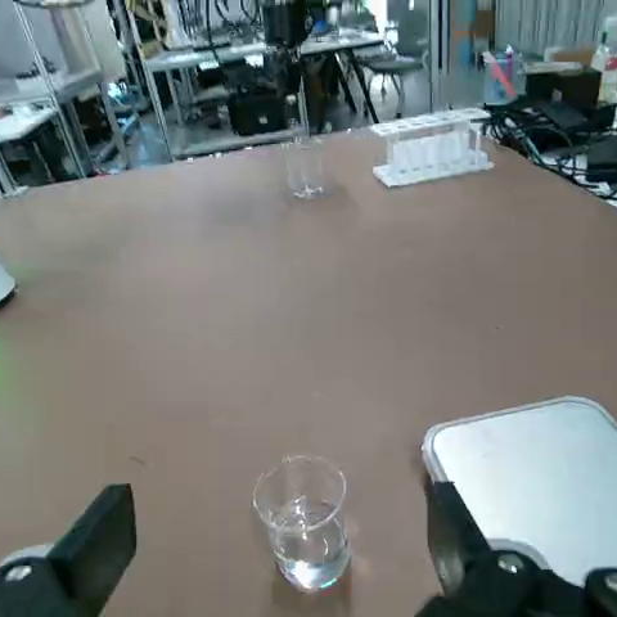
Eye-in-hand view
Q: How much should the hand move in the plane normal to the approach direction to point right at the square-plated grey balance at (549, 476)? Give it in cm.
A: right 16.8cm, then down 7.8cm
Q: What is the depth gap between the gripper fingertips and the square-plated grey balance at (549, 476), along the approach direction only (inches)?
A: 6.8in
